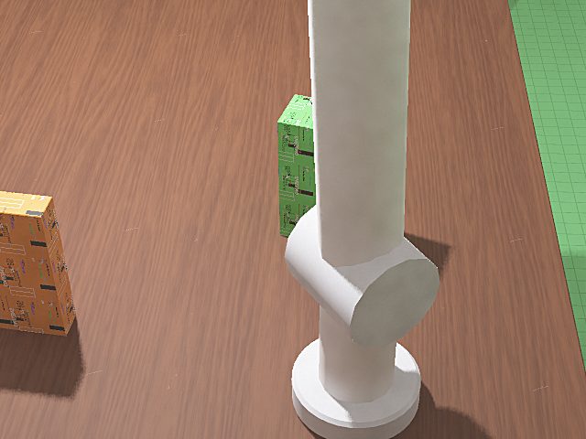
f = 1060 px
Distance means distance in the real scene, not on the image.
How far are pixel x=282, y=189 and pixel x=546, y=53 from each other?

2.38 meters.

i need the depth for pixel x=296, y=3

1.79 meters.

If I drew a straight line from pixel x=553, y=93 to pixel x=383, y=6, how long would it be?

2.61 meters.

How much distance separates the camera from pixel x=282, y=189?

1.28 meters.

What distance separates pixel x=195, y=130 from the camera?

1.50 meters.

